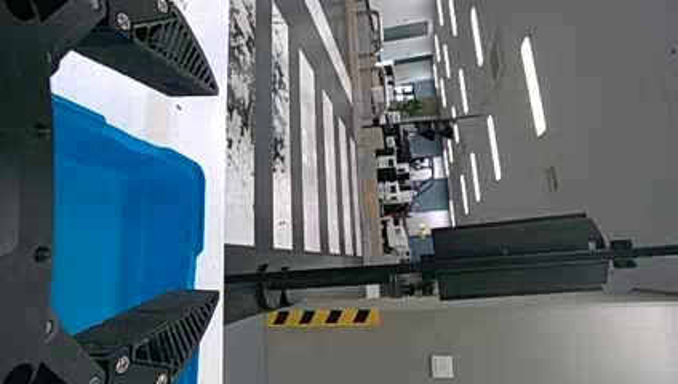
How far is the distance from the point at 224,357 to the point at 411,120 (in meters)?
6.117

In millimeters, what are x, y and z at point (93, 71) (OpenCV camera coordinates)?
(-294, -140, 404)

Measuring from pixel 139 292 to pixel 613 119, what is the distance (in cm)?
336.3

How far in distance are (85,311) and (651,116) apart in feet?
10.243

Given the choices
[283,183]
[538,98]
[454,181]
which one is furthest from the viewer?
[454,181]

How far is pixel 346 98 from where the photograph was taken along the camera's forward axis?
20.838ft

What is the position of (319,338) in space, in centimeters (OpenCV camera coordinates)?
(-16.4, 97.8, 229.1)

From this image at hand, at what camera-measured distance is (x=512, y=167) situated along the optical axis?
15.696 ft

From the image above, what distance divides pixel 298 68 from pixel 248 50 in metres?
1.207

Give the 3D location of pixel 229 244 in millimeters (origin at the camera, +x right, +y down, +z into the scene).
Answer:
(-674, 315, 2046)

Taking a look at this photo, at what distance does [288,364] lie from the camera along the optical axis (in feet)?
7.531

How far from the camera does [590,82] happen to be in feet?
9.743

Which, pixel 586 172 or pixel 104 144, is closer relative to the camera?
pixel 104 144

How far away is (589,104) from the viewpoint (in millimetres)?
3000

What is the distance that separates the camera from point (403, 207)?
7334 mm

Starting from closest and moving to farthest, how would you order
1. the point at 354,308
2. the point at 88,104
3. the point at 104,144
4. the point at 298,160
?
1. the point at 104,144
2. the point at 88,104
3. the point at 354,308
4. the point at 298,160

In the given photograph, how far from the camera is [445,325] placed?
2.116m

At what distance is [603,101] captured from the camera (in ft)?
9.241

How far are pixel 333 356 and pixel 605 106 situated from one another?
2857 mm

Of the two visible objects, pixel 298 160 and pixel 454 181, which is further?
pixel 454 181

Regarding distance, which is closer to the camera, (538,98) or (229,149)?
(229,149)

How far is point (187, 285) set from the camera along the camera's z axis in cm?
43.6

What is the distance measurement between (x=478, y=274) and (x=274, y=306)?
59.47 inches
